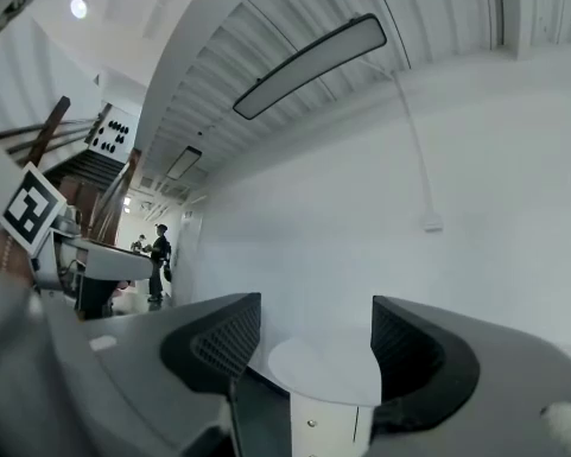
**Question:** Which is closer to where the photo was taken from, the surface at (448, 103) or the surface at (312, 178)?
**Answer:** surface at (448, 103)

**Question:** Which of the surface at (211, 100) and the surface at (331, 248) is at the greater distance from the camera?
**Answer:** surface at (211, 100)

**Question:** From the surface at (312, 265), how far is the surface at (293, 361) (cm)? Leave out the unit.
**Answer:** 63.0

